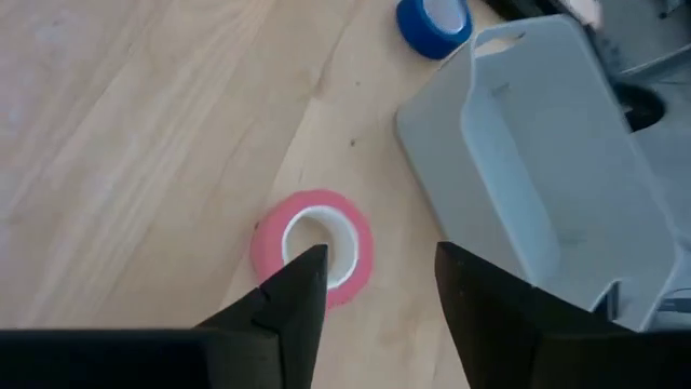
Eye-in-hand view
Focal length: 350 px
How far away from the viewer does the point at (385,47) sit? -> Approx. 26.9 centimeters
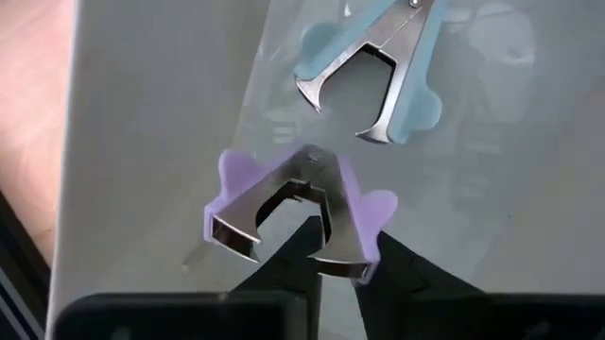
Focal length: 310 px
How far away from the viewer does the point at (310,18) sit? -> Approx. 11.8 centimeters
